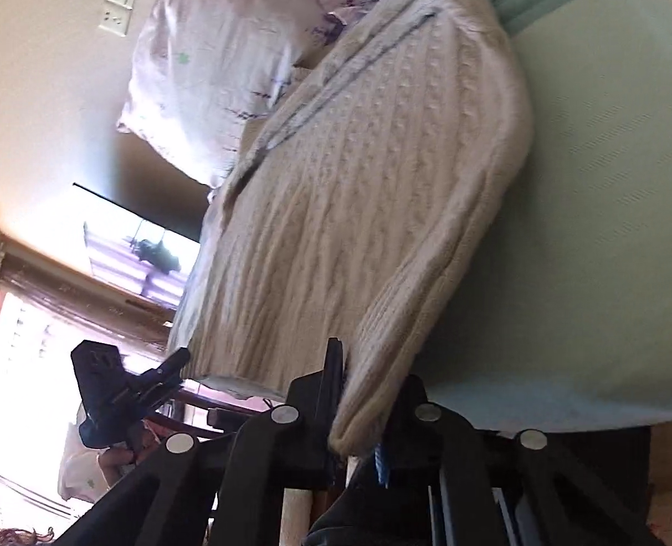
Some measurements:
(1) Give a pixel on the sweater, and its distance along the optical axis in cm.
Solution: (384, 167), 17.1cm
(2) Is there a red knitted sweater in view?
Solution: No.
